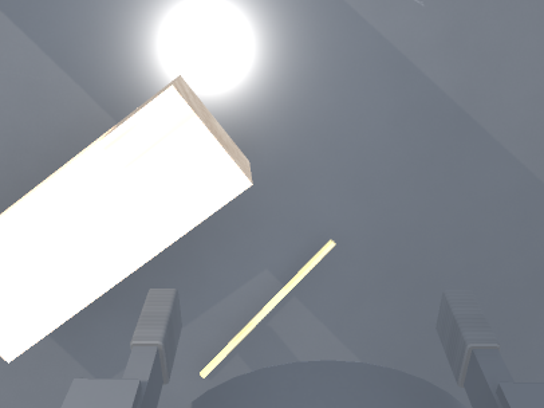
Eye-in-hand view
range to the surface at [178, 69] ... 16.4 centimeters
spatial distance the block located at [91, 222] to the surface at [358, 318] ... 11.6 centimeters
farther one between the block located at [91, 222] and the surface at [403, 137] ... The surface at [403, 137]
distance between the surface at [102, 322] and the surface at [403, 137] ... 13.9 centimeters
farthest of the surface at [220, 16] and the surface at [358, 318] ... The surface at [358, 318]
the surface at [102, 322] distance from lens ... 19.8 centimeters
